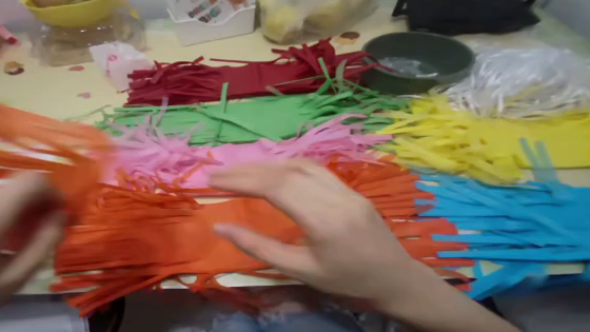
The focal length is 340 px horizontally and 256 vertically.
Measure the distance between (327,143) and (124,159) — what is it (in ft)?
0.928

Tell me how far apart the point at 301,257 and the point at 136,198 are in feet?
0.972

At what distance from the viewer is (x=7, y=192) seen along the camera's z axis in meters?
0.129

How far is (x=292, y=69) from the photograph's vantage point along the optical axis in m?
0.655

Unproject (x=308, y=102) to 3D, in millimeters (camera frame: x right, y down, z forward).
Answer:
(15, -139, 591)

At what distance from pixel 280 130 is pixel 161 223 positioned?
26.2 centimetres

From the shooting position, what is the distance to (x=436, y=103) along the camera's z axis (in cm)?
56.1

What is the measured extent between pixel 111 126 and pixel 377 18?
63.9 cm

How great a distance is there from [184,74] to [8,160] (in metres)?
0.493

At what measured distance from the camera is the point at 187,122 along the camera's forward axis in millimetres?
520

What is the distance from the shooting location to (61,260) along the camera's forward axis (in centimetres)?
34.9

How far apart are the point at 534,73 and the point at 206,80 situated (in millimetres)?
460

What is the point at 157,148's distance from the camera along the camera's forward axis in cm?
44.2

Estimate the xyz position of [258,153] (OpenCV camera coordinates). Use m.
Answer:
(-0.055, -0.026, 0.496)

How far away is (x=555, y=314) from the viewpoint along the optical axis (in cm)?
100.9

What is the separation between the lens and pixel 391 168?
0.505 m

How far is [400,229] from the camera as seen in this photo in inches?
17.66

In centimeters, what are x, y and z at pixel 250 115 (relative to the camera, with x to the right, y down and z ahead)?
(-7.6, -11.2, 56.4)
